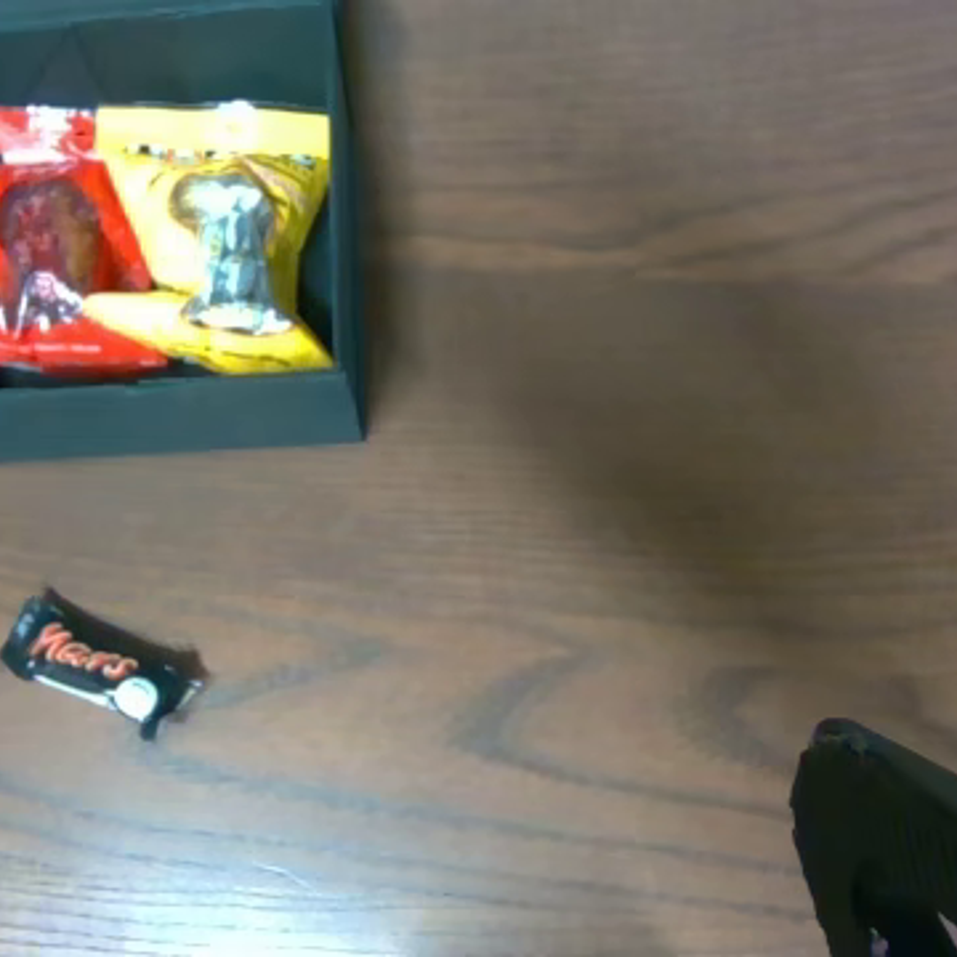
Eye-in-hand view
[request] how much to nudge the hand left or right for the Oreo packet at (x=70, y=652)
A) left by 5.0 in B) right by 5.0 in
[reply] A
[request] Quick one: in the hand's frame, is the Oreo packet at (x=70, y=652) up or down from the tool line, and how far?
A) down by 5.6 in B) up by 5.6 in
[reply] A
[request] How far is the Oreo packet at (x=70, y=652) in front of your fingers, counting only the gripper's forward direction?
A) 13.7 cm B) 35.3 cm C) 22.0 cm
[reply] C
